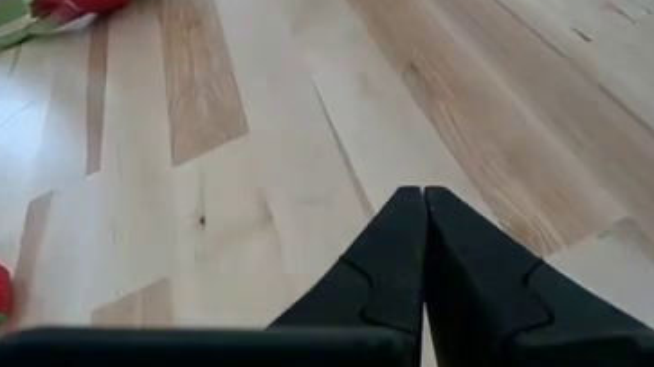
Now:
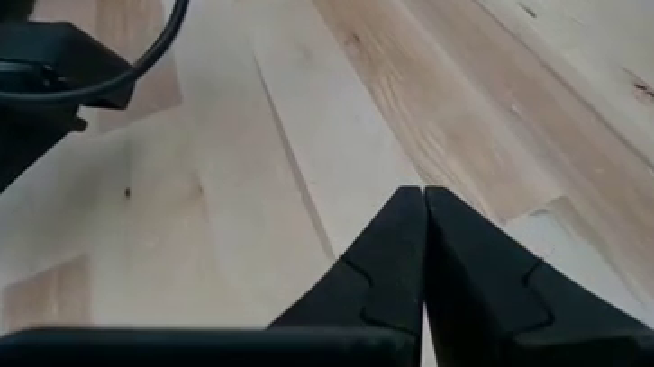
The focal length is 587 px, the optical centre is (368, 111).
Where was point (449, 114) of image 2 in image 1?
[509, 139]
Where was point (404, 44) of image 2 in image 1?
[461, 71]
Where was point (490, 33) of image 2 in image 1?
[546, 59]
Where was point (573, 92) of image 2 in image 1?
[633, 115]
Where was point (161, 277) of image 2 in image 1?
[238, 300]
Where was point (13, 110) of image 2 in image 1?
moved
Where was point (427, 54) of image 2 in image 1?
[484, 81]
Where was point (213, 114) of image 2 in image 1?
[279, 143]
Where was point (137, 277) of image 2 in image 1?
[216, 300]
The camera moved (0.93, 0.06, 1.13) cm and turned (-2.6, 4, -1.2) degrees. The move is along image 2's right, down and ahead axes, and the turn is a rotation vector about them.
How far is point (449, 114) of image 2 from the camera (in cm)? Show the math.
Same point in image 1: (509, 139)
Lens distortion: small
Corrected for the turn = (509, 139) rotated by (2.6, -4, 1.2) degrees = (466, 115)
Disparity in x = 466 - 449 = 17 px
Pixels from centre = 466 - 368 = 98 px
Depth = (focal length * move right - pixels from centre * move ahead) / disparity = (587 * 0.93 - 98 * 1.13) / 17 = (545.91 - 110.74) / 17 = 435.17 / 17 = 25.6 cm
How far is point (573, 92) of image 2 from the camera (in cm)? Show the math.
Same point in image 1: (633, 115)
Lens distortion: small
Corrected for the turn = (633, 115) rotated by (2.6, -4, 1.2) degrees = (585, 94)
Disparity in x = 585 - 573 = 12 px
Pixels from centre = 585 - 368 = 217 px
Depth = (focal length * move right - pixels from centre * move ahead) / disparity = (587 * 0.93 - 217 * 1.13) / 12 = (545.91 - 245.21) / 12 = 300.7 / 12 = 25.1 cm
